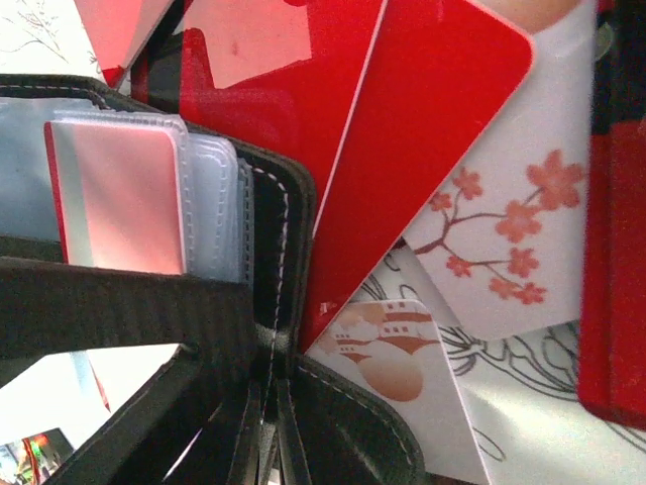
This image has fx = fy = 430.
Which way should I jog the tool to line it up with the red card located at (450,63), left or right?
Answer: Right
Exercise: find the lateral displacement from the fingertips to the card holder located at (233,323). Give it in cm.
Answer: 0.8 cm left
Up-down offset from the TCP line to the red card located at (450,63), per the wrist camera (cm)?
Answer: 6.9 cm up
What is the up/down distance the TCP must travel in the tool frame to align with the card holder located at (233,323) (cm)?
Answer: 2.6 cm up
